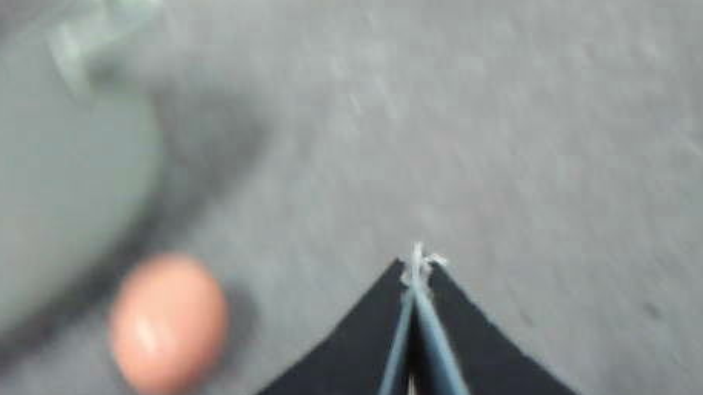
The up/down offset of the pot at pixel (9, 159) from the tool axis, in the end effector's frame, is 38 mm down.
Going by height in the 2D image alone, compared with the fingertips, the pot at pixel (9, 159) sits higher.
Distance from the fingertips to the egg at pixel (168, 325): 181 mm.
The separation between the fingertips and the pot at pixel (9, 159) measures 228 mm.
